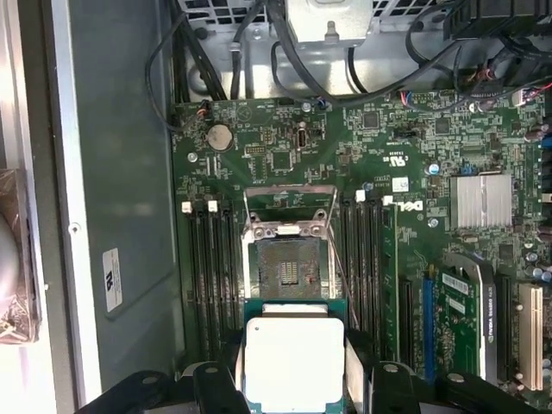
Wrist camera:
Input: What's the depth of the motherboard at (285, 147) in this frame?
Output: That's 0.281 m.
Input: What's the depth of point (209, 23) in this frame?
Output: That's 0.278 m.
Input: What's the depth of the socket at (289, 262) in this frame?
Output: That's 0.284 m.
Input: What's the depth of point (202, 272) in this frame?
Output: That's 0.286 m.
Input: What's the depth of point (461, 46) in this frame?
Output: That's 0.262 m.
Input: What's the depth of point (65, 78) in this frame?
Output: That's 0.130 m.
